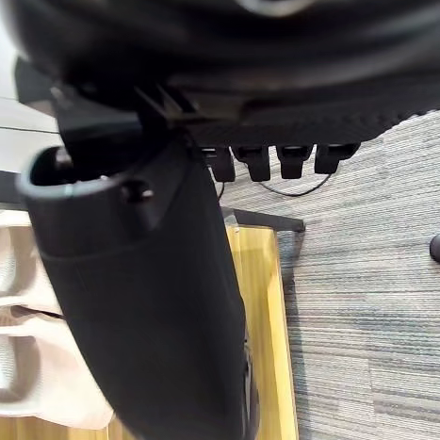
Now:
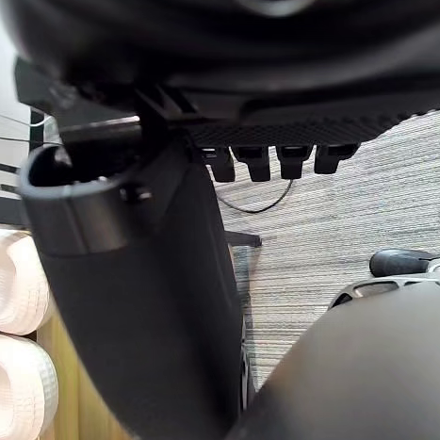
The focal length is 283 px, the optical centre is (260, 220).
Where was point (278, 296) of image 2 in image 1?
[324, 282]
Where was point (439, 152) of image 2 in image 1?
out of view
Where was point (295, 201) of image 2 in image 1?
[342, 181]
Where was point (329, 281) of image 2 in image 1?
[381, 266]
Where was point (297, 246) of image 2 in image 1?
[345, 230]
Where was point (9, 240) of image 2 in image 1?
hidden
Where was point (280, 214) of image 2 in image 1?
[325, 196]
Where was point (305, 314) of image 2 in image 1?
[355, 301]
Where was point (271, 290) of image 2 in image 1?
[317, 276]
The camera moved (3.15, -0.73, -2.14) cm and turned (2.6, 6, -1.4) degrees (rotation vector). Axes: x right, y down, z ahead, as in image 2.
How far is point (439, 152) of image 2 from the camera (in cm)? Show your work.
In image 1: out of view, so can't triangulate
Depth ≈ 52.3 cm
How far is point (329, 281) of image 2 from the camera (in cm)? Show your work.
In image 1: (381, 266)
Lens distortion: small
With the camera's turn undone = (381, 266) rotated by (-2.6, -6, 1.4) degrees = (347, 280)
Shift in x = 347 - 329 = 18 px
Pixels from centre = 347 - 260 = 87 px
Depth = (focal length · move right - pixels from centre · move ahead) / shift = (283 · 3.15 - 87 · (-2.14)) / 18 = (891.45 - (-186.18)) / 18 = 1077.63 / 18 = 59.9 cm
